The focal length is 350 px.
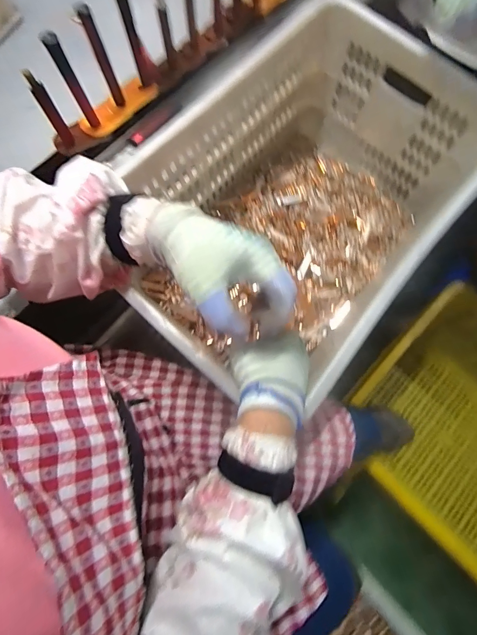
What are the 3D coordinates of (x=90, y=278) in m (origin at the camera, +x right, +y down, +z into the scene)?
(-0.140, -0.039, 0.343)

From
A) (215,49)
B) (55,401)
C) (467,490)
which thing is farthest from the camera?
(467,490)

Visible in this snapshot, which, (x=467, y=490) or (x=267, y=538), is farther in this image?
(x=467, y=490)

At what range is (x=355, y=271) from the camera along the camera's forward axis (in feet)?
2.051

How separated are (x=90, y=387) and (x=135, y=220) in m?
0.144

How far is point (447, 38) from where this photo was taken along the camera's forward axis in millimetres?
584

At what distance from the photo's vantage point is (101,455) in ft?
0.906

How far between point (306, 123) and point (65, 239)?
60.9cm

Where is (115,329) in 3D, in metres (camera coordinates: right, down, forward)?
(-0.225, 0.018, 0.669)

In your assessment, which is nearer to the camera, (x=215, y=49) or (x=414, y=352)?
(x=215, y=49)

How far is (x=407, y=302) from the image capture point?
4.354ft

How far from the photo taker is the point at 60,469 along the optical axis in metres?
0.252

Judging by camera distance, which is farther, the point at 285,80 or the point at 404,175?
the point at 404,175

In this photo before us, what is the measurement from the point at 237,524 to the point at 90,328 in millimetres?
488

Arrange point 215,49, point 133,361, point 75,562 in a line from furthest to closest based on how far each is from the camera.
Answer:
point 215,49, point 133,361, point 75,562

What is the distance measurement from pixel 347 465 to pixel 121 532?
0.287 meters

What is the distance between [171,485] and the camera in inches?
16.17

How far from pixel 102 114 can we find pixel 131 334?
0.373 m

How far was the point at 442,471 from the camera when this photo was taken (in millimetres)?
1216

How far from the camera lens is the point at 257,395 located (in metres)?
0.312

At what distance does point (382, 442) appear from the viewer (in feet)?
2.699

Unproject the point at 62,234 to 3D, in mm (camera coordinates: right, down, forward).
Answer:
(-148, -72, 304)

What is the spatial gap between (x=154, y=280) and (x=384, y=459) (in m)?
1.112
